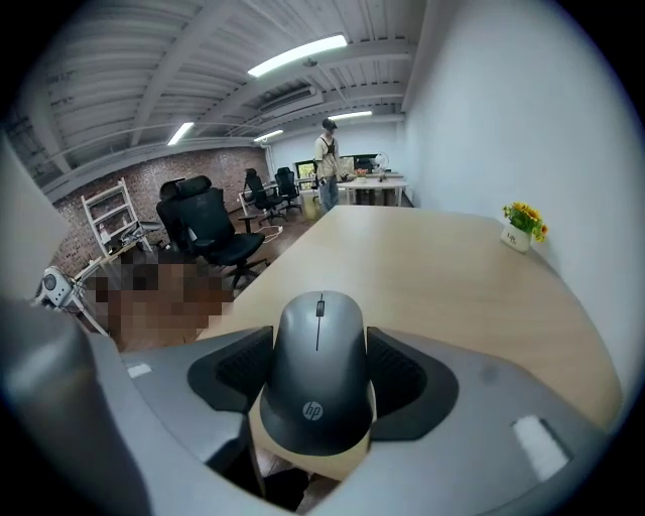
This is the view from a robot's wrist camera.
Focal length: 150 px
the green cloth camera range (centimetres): No green cloth visible
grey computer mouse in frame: Yes
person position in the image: <329, 165>
